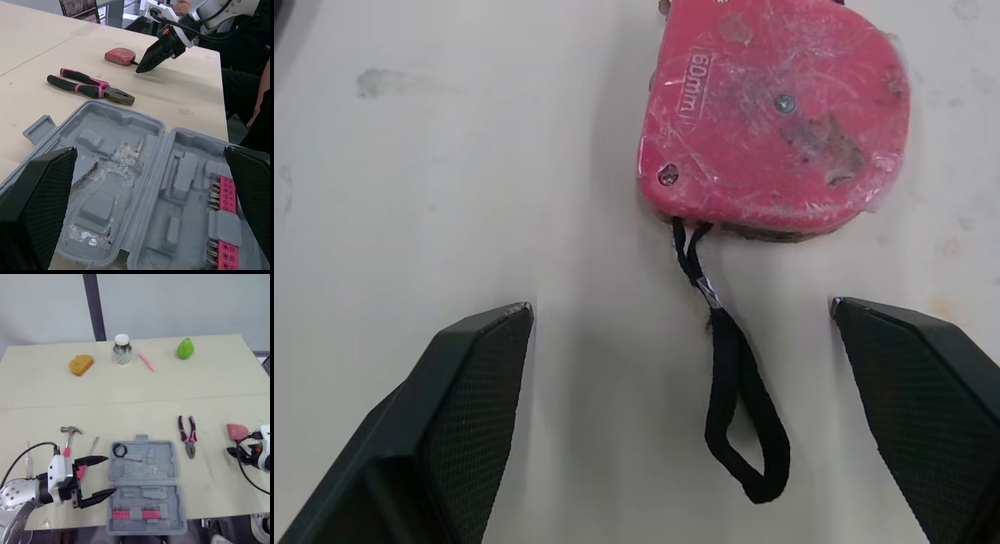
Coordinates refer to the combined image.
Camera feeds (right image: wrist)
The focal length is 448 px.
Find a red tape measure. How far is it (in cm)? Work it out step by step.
Position in the image: (773, 114)
Opposite edges: (649, 96), (907, 129)
Apparent size = √((907 - 649)² + (129 - 96)²) = 260 px
Real size ≈ 6.0 cm
Distance = focal length · real size / apparent size = 448 · 6.0 / 260 = 10.3 cm
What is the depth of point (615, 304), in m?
0.11
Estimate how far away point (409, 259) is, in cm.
11.1
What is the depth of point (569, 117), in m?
0.12
